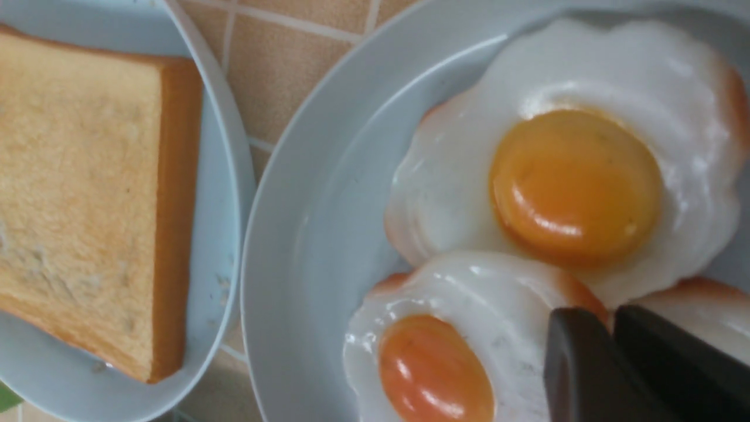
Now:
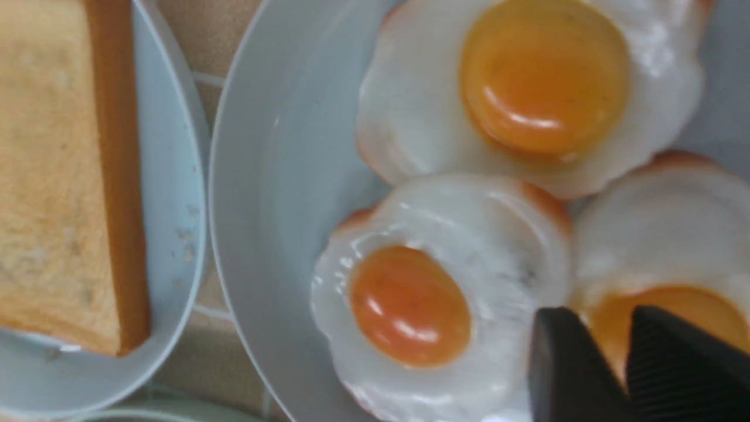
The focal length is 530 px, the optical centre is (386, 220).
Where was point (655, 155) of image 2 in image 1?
[680, 281]
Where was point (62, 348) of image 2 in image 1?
[106, 364]
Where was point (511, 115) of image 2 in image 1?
[536, 218]
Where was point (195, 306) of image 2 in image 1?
[223, 345]
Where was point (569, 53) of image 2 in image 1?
[597, 172]
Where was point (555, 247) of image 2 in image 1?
hidden
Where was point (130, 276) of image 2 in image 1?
[170, 312]
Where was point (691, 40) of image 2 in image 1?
[727, 174]
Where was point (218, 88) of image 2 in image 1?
[268, 153]
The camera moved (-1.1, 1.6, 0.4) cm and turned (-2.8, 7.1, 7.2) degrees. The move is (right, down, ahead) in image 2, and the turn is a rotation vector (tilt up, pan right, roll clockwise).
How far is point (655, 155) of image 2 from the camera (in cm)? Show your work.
In image 1: (680, 281)
Lens distortion: small
Without the rotation = (680, 281) rotated by (2.8, -7.1, -7.2) degrees = (602, 221)
Disparity in y = 221 - 155 = 66 px
Pixels from centre = 221 - 220 = 1 px
Depth = (focal length * move down - pixels from centre * move ahead) / disparity = (530 * 1.6 - 1 * 0.4) / 66 = (848 - 0.4) / 66 = 847.6 / 66 = 12.8 cm
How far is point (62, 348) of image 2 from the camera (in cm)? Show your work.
In image 1: (106, 364)
Lens distortion: small
Without the rotation = (106, 364) rotated by (2.8, -7.1, -7.2) degrees = (41, 386)
Disparity in y = 386 - 348 = 38 px
Pixels from centre = 386 - 220 = 166 px
Depth = (focal length * move down - pixels from centre * move ahead) / disparity = (530 * 1.6 - 166 * 0.4) / 38 = (848 - 66.4) / 38 = 781.6 / 38 = 20.6 cm
